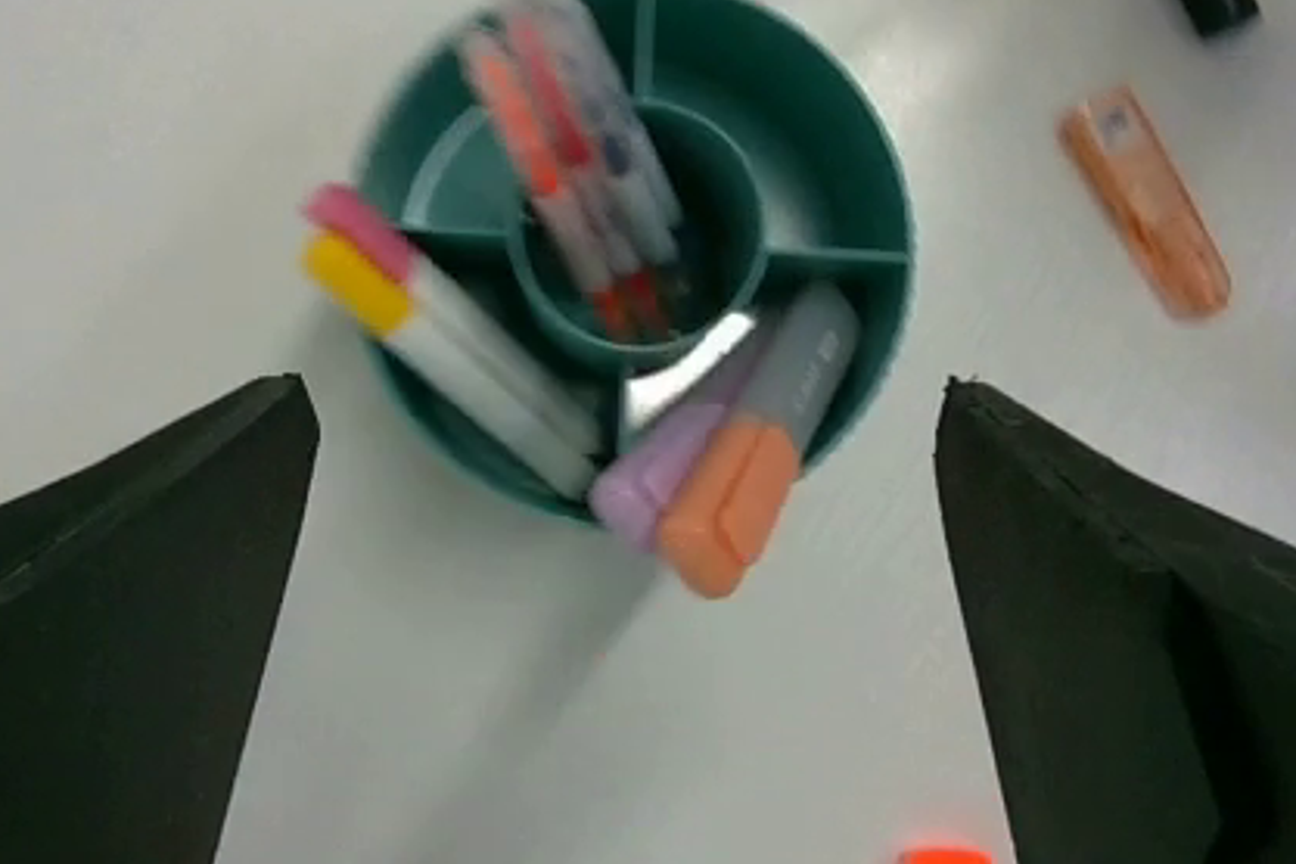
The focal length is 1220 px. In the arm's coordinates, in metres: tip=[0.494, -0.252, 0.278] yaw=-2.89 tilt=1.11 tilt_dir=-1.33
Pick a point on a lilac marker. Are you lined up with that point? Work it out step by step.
Lilac marker: at (632, 495)
Spot straight below the gripper: (616, 477)
Offset right in the picture ≈ 0.004 m
Offset up in the picture ≈ -0.005 m
Picture right, in the arm's axes = (cos(yaw), sin(yaw)) = (cos(-2.89), sin(-2.89)) = (-0.969, -0.249)
Picture up, in the arm's axes = (-sin(yaw), cos(yaw)) = (0.249, -0.969)
Move = offset right * picture right + offset up * picture up = 0.004 * (-0.969, -0.249) + (-0.005) * (0.249, -0.969) = (-0.005, 0.004) m
Goal = tip + move = (0.494, -0.252) + (-0.005, 0.004) = (0.489, -0.248) m
Length of the move = sqrt((-0.005)^2 + 0.004^2) = 0.006 m
Lined up (within 0.02 m)? 0.006 < 0.02, so yes
